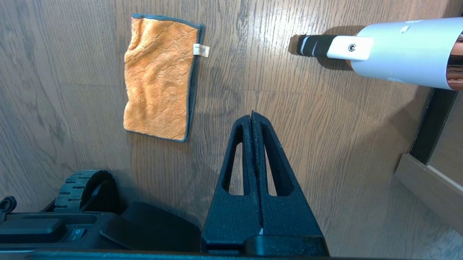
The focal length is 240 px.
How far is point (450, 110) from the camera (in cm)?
44.3
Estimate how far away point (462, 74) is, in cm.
24.1
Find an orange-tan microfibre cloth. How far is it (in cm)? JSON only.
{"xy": [161, 61], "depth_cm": 44.6}
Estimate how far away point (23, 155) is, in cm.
53.9
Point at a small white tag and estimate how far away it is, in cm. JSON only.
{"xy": [200, 49], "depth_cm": 43.6}
